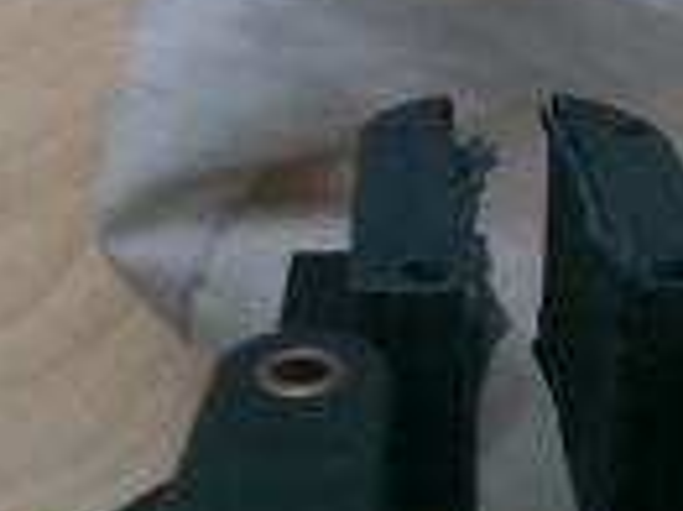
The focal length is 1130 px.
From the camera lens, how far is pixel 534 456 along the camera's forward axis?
0.340 feet

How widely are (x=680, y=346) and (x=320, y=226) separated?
0.127 ft

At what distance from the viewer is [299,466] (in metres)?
0.06

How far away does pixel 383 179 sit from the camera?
8.4 cm

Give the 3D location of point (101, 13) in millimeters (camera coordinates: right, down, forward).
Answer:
(-42, -43, 198)

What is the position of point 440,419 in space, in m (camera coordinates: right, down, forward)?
(0.007, 0.011, 0.077)

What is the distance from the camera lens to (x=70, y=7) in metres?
0.20

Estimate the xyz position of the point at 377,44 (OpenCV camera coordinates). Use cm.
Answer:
(0.3, -1.7, 8.8)

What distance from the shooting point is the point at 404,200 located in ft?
0.27

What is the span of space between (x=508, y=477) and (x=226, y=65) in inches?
1.78

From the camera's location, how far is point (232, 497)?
61 mm

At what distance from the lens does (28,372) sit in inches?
6.40

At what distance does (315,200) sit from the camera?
10.2 centimetres

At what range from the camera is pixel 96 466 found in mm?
155
